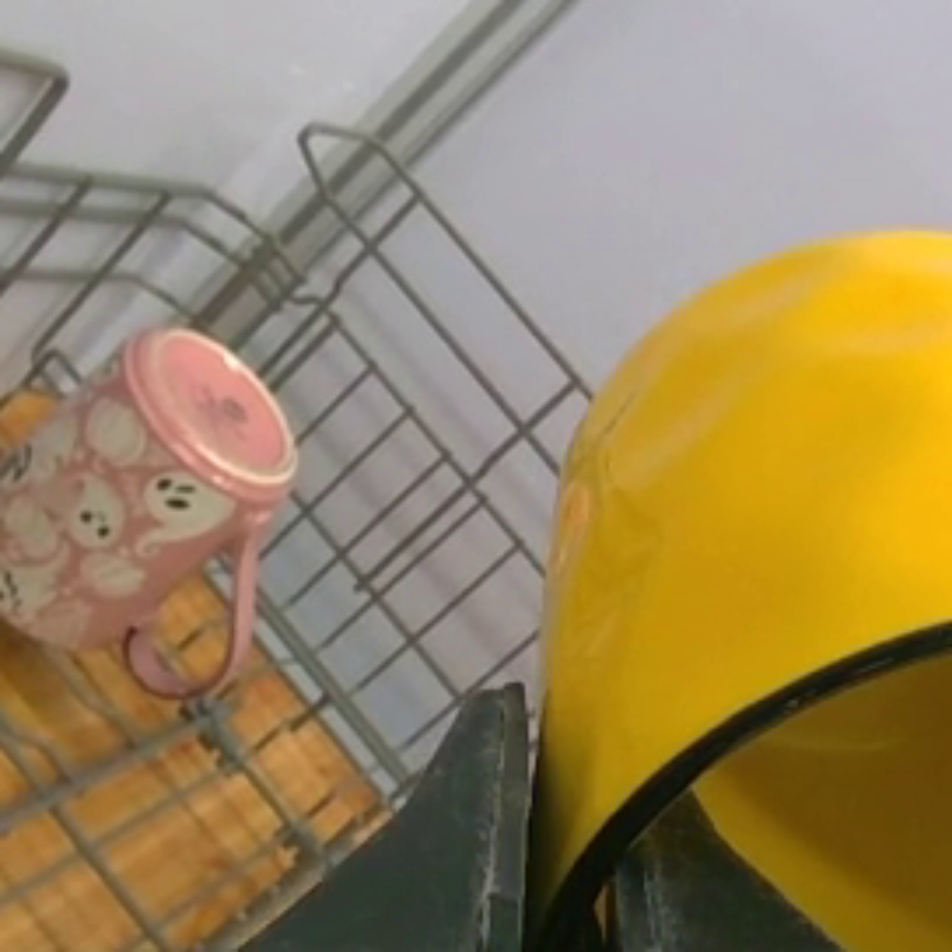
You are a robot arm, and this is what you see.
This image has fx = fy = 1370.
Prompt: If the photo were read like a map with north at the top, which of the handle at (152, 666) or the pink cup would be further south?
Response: the handle

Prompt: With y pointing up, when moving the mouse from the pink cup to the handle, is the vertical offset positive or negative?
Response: negative

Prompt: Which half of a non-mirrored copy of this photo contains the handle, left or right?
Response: left

